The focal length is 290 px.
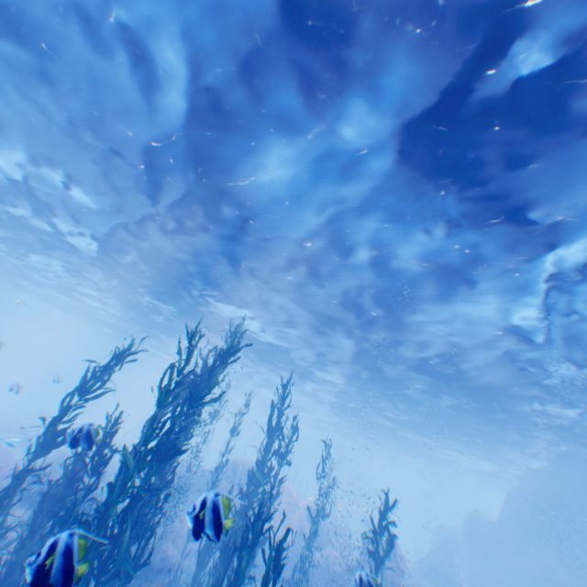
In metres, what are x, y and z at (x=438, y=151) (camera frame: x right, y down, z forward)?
(3.34, -3.26, 6.75)

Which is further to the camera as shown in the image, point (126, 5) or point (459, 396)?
point (459, 396)

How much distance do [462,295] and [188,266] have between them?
12.8 meters

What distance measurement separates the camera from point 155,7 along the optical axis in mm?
6227

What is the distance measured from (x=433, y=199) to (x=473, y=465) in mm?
36919

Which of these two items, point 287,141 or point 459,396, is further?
point 459,396

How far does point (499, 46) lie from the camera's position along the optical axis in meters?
5.02

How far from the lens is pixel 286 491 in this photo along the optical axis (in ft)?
71.7

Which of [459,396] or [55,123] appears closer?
[55,123]

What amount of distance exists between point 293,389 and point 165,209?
23.8m

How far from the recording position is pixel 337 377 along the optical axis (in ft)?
74.7

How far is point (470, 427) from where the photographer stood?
73.2 ft

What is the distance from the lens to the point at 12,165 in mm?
13094

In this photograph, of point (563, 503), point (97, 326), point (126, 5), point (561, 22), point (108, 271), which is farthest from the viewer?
point (97, 326)

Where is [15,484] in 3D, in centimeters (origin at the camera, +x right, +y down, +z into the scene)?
(-697, 479, 735)

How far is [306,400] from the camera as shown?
33250mm

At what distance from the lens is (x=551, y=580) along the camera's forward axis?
21.3 m

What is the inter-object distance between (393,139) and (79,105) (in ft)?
31.1

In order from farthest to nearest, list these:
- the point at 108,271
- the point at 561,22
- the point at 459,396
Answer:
the point at 108,271
the point at 459,396
the point at 561,22

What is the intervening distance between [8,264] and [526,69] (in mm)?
37489

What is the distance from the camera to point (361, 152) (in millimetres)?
7363

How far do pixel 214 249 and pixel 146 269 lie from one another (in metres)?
6.81

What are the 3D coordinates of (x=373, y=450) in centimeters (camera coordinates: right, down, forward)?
(1320, 2588, 4828)
